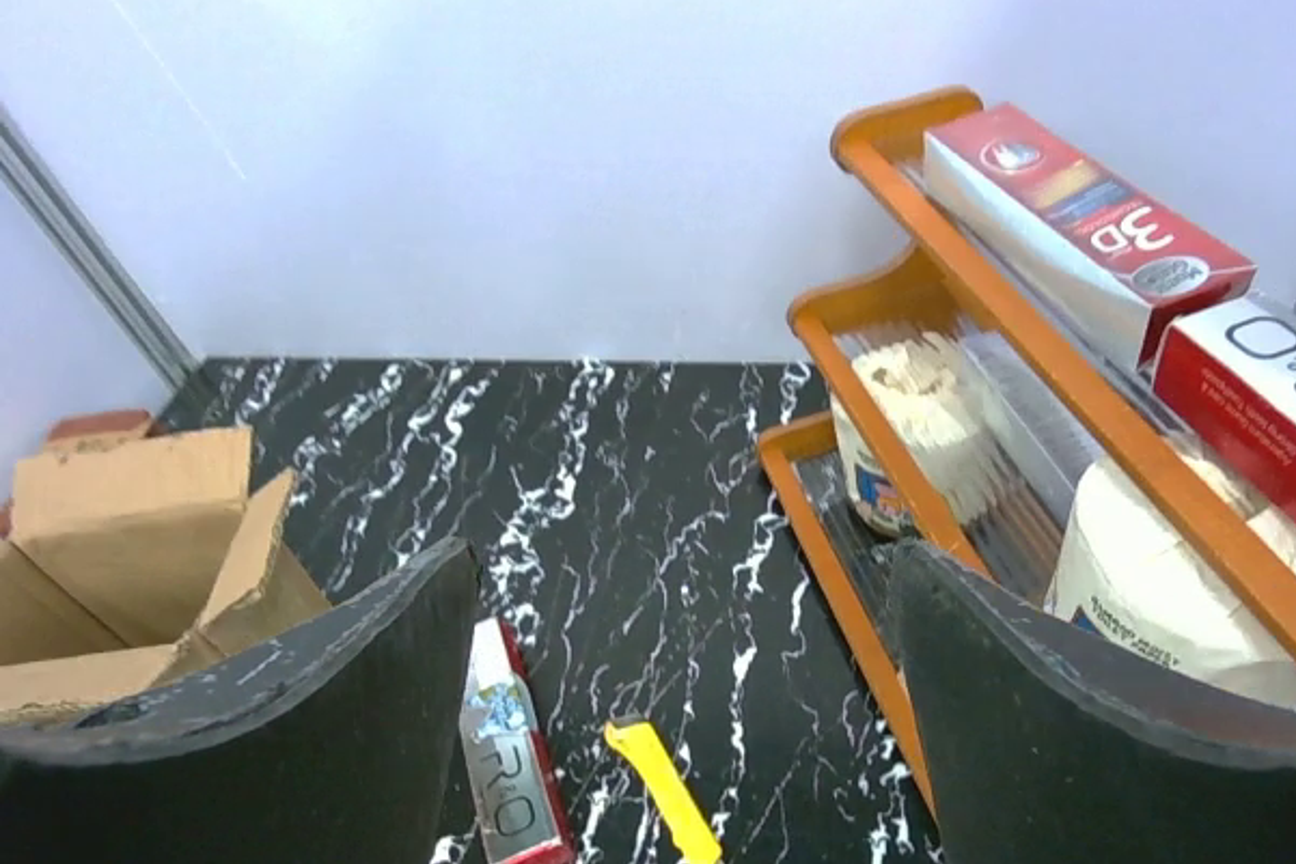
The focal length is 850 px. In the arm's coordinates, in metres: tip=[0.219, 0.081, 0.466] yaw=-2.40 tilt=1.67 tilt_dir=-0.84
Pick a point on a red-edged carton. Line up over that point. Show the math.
Red-edged carton: at (1118, 263)
Spot straight below the gripper: below the picture
Gap right in the picture ≈ 0.179 m
Gap up in the picture ≈ 0.247 m
Picture right, in the arm's axes = (cos(yaw), sin(yaw)) = (cos(-2.40), sin(-2.40)) = (-0.737, -0.675)
Picture up, in the arm's axes = (-sin(yaw), cos(yaw)) = (0.675, -0.737)
Move = gap right × picture right + gap up × picture up = 0.179 × (-0.737, -0.675) + 0.247 × (0.675, -0.737) = (0.035, -0.303) m
New position = tip + move = (0.219, 0.081) + (0.035, -0.303) = (0.254, -0.222) m
Length of the move = √(0.035² + (-0.303)²) = 0.305 m
Lined up before moving (within 0.02 m)? 0.305 ≥ 0.02, so no
